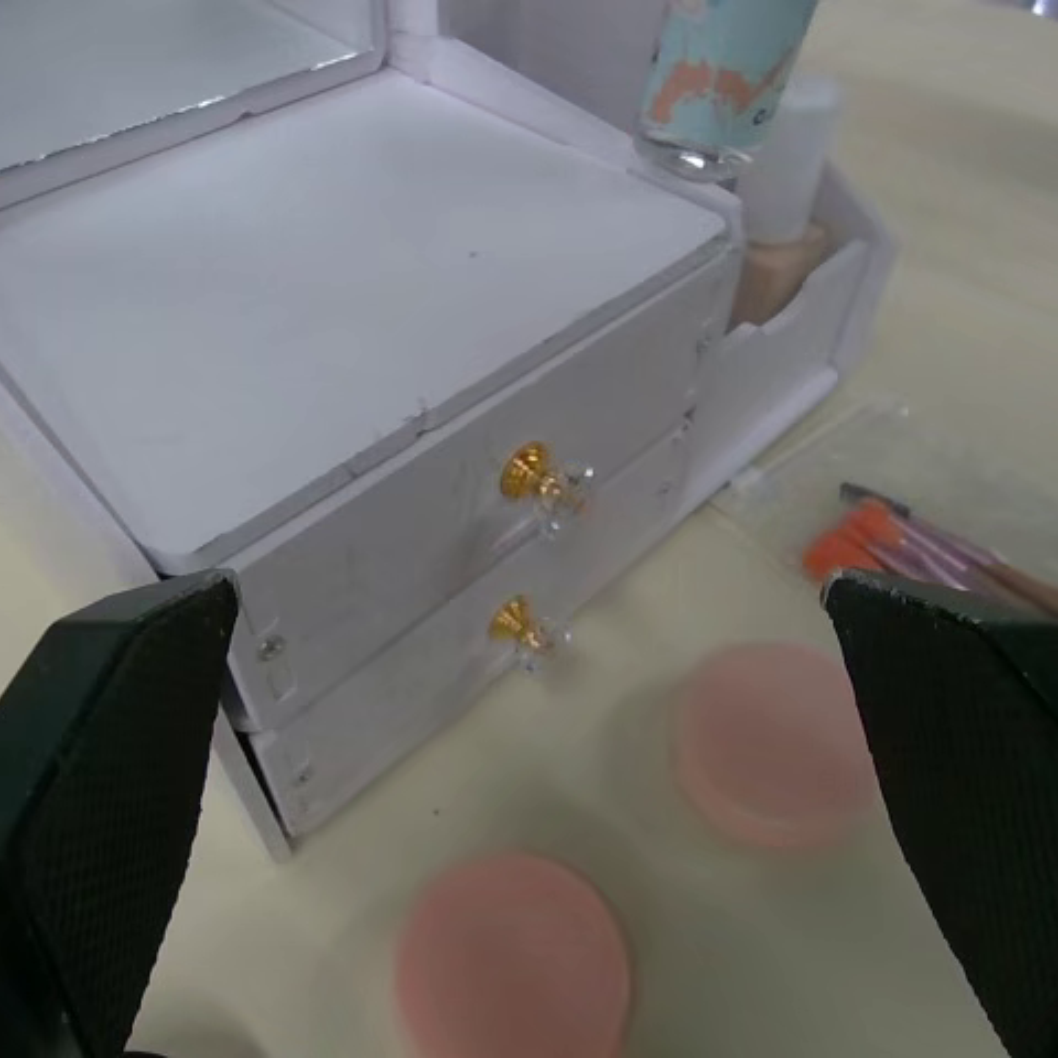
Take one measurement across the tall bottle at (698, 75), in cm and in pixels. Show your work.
Real span ≈ 3.1 cm
Edge pixels: (652, 63), (778, 96)
Span in the image = sqrt((778 - 652)^2 + (96 - 63)^2) = 130 px
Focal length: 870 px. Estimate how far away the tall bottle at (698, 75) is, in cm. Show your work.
Distance = focal length * real span / span in the image = 870 * 3.1 / 130 = 20.7 cm
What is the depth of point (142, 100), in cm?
24.0
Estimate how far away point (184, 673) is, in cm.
8.5
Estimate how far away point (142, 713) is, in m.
0.074
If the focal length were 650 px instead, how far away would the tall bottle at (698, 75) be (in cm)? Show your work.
Distance = focal length * real span / span in the image = 650 * 3.1 / 130 = 15.5 cm
